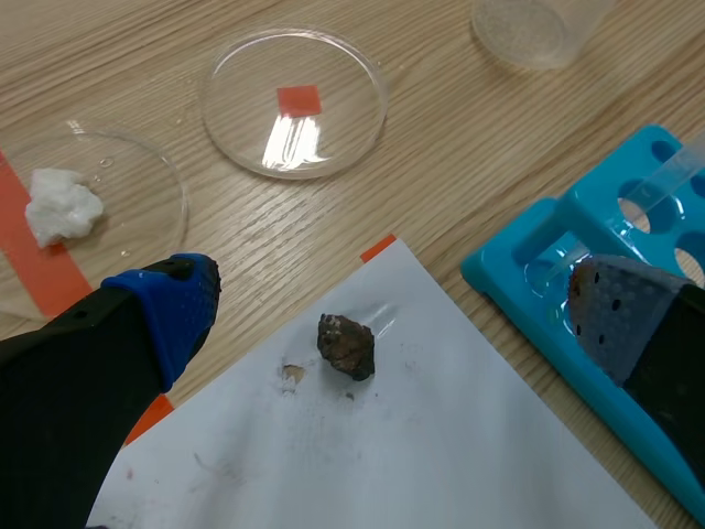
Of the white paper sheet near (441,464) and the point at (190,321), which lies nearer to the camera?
the point at (190,321)
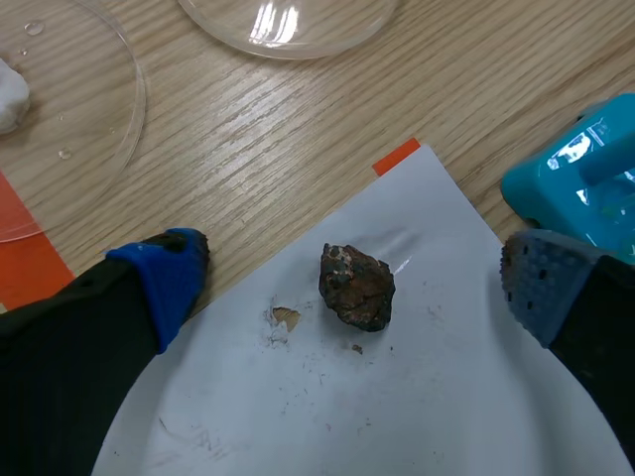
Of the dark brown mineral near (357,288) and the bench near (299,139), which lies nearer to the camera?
the dark brown mineral
